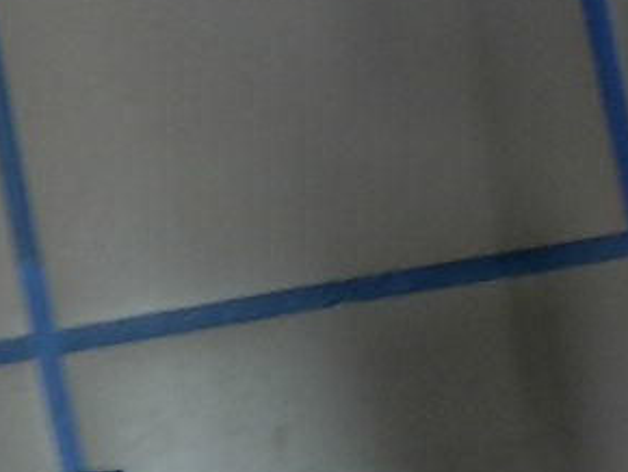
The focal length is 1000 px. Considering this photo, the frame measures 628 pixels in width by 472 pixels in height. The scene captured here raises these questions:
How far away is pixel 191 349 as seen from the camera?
407 mm

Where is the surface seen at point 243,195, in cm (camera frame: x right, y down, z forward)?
(-2.8, -1.6, 40.0)

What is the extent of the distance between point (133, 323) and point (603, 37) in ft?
0.71

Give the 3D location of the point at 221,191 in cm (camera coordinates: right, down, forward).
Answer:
(-3.6, -1.8, 40.0)

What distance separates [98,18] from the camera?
39.6cm

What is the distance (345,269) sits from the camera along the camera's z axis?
400 mm

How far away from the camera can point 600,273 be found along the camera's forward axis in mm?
395

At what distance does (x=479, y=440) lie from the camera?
404 mm

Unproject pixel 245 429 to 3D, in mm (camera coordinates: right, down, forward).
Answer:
(-27, 76, 409)

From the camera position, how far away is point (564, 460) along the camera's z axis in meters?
0.40

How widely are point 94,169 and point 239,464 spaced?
0.425ft

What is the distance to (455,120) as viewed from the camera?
1.287 feet

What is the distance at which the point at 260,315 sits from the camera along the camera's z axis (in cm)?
40.4

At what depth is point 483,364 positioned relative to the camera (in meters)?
0.40

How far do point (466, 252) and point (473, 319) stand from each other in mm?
27

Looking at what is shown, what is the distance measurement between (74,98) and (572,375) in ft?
0.74

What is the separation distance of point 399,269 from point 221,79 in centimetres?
10.3

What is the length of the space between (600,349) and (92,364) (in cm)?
20.1
